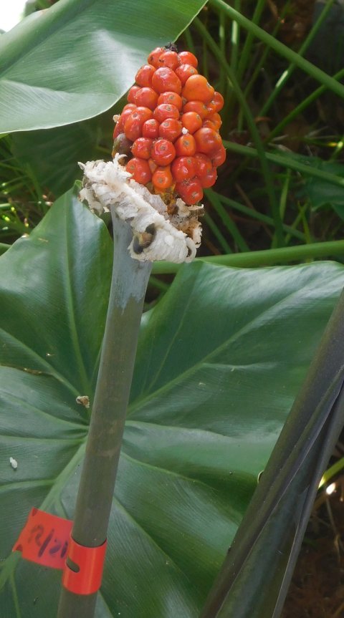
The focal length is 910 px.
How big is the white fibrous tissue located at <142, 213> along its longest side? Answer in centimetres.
5.4cm
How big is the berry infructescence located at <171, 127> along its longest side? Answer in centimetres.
5.6cm
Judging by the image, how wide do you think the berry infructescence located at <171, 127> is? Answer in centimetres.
4.0cm
